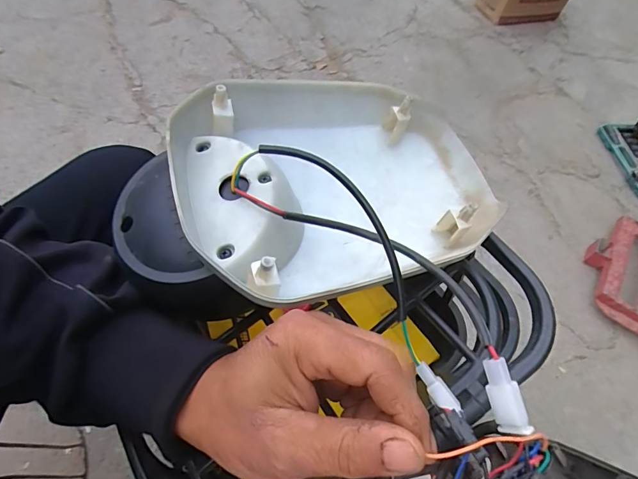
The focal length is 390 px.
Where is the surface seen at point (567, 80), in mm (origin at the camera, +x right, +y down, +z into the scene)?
(951, -609, 1500)

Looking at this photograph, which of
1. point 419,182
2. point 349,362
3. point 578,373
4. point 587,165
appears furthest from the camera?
point 587,165

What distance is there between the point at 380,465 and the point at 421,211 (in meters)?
0.198

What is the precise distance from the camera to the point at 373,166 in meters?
0.336

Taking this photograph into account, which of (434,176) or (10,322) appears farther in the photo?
(434,176)

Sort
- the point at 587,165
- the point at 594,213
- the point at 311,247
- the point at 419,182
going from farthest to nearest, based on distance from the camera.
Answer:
the point at 587,165, the point at 594,213, the point at 419,182, the point at 311,247

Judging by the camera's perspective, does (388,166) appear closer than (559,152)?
Yes

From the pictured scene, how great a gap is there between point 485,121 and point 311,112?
4.007 ft

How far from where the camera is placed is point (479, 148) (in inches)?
49.83

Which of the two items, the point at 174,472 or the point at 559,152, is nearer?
the point at 174,472

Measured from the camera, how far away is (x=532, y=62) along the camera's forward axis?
154.1 centimetres

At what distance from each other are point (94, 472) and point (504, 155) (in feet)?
4.383

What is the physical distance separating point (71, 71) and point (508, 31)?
1.653 m

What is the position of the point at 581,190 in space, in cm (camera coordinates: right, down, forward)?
(79.7, -15.0, 119.5)

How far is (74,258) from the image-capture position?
280 mm

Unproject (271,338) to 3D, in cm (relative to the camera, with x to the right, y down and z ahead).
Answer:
(-2.3, 4.7, 18.9)

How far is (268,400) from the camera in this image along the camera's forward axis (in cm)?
18.3

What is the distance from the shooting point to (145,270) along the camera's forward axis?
0.244 metres

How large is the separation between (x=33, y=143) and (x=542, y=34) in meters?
1.897

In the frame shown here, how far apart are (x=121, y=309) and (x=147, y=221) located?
57 mm

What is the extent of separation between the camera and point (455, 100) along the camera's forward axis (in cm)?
142.5

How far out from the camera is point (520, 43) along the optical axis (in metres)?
1.596

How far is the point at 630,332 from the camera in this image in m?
0.974
